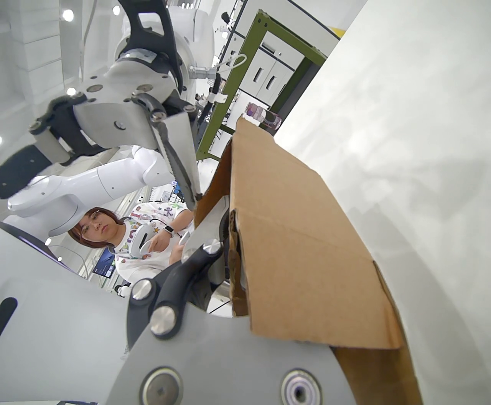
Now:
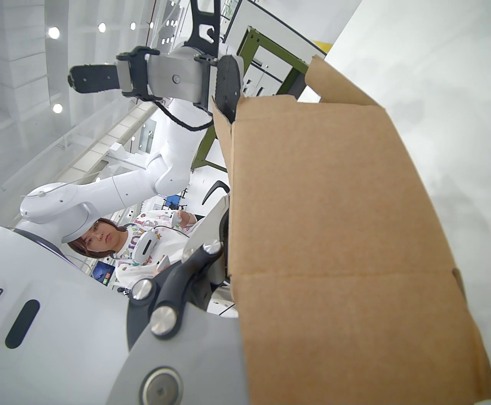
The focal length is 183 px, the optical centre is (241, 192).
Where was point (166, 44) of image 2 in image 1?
hidden
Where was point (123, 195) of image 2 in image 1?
[108, 188]
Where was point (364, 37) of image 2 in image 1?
[382, 22]
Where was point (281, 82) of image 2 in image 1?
[294, 71]
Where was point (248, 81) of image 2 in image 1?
[259, 69]
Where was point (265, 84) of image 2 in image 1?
[277, 73]
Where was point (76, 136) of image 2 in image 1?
hidden
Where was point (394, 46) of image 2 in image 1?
[418, 33]
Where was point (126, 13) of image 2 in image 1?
out of view
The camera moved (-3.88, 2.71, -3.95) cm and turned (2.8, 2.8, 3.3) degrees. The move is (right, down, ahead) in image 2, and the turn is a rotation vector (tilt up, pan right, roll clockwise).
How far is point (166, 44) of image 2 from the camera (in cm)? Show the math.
In image 1: hidden, so can't triangulate
Depth by eye ≈ 562.1 cm
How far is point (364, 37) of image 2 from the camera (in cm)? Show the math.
In image 1: (382, 22)
Lens distortion: too large to triangulate
Depth by eye ≈ 31.3 cm
